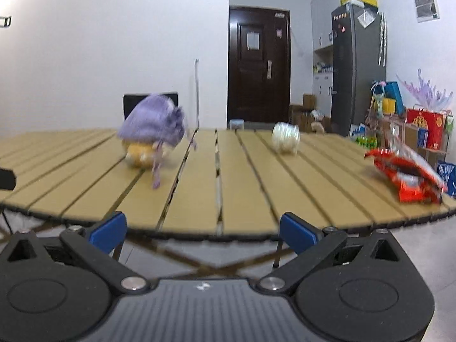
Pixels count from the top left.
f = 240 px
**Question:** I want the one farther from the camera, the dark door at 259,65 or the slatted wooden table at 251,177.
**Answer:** dark door

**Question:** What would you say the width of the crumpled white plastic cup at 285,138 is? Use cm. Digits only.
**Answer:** 6.1

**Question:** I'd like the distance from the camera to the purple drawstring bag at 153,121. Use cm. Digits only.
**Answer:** 34.3

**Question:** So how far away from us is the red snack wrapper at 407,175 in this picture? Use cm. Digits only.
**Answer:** 25.5

